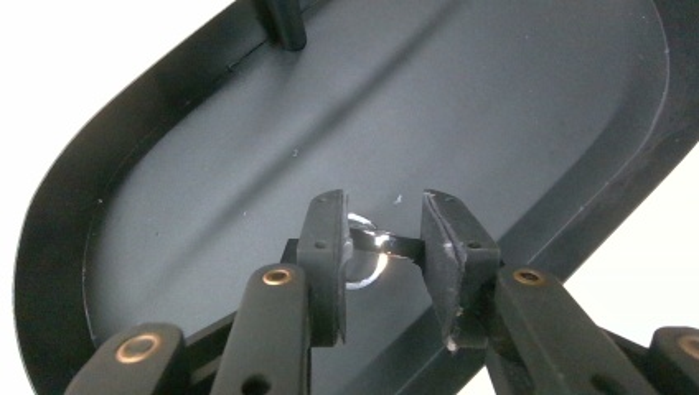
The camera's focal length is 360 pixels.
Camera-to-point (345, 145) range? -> 15.7 cm
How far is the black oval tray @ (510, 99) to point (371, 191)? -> 7.6 cm
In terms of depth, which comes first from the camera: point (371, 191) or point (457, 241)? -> point (457, 241)
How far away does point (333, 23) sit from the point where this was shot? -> 16.7 cm
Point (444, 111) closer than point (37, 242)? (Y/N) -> N
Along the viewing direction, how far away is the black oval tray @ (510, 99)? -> 16.2 cm
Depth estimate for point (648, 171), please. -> 14.6 cm
